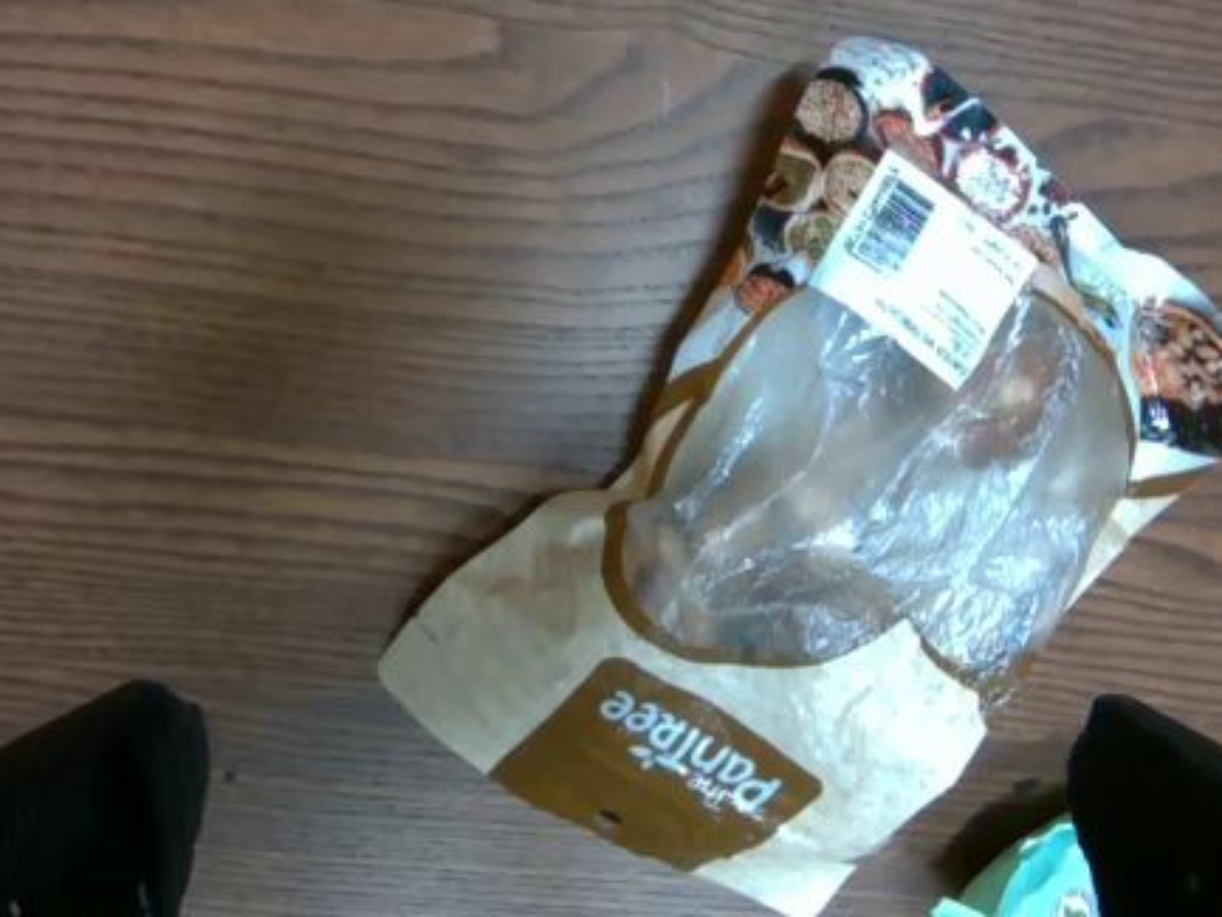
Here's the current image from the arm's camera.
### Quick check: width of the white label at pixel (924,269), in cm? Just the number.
4.4

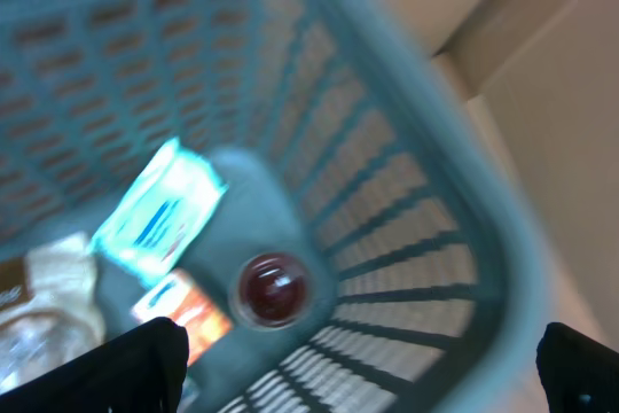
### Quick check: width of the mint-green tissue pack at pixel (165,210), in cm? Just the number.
7.0

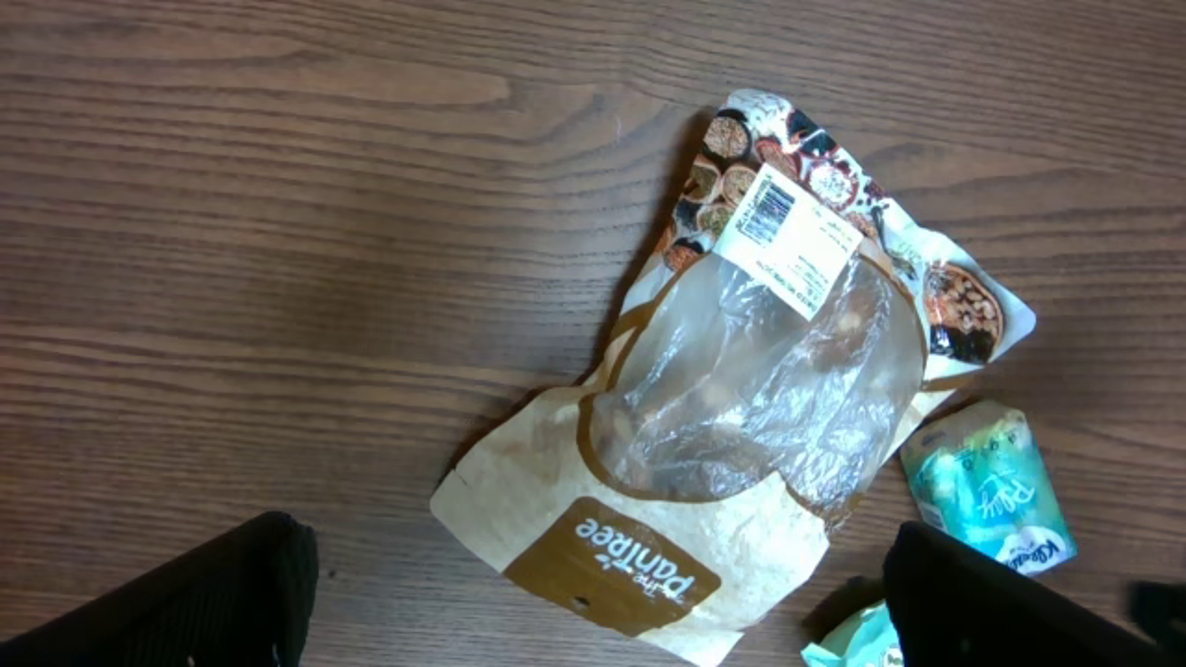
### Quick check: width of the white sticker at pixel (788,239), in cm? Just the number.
4.4

